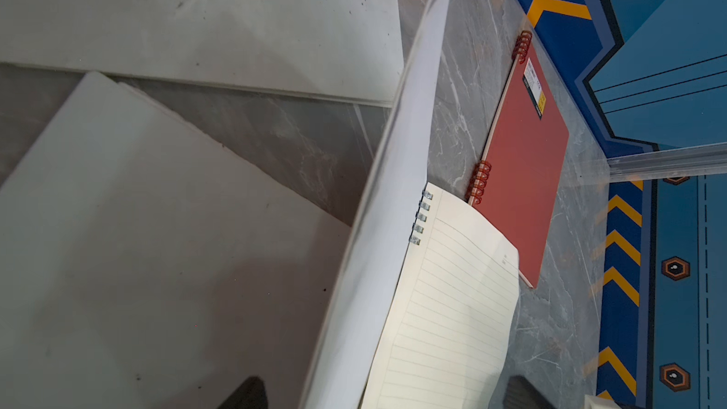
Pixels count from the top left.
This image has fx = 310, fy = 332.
### After a vertical flip (top swapped with bottom), which half of the image would the red notebook seen at (513, 189) be in, left or right?
Right.

### Is a left pan the correct fix for the red notebook seen at (513, 189) being off-centre?
No.

### If detections are sorted by top-left-origin y in descending order, which comes first, the lined page seen at (439, 359) or the label seen at (531, 81)?
The lined page.

